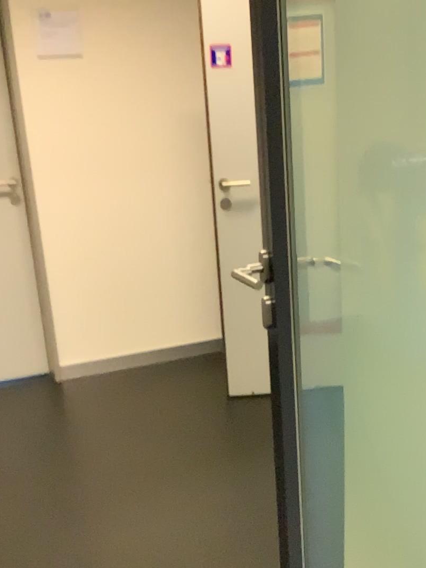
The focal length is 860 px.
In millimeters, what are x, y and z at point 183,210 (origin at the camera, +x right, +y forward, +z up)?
(-153, 4538, 388)

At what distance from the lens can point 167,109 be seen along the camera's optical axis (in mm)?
4413

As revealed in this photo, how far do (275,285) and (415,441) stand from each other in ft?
1.46

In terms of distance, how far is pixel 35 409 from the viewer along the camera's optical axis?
4064 millimetres

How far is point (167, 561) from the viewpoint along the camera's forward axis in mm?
2643

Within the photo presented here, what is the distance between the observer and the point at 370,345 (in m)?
1.63

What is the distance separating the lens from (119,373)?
446 cm

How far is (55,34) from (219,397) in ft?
6.12

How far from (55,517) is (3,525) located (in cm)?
18

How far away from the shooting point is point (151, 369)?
14.7 feet

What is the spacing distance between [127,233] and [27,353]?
32.3 inches

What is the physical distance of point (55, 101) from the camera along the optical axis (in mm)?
4203

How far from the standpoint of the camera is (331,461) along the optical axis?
69.7 inches

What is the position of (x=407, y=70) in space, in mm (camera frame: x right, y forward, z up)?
(321, 1421, 353)

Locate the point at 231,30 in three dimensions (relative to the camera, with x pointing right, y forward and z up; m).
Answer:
(0.08, 3.58, 1.04)

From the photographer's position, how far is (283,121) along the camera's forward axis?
170cm
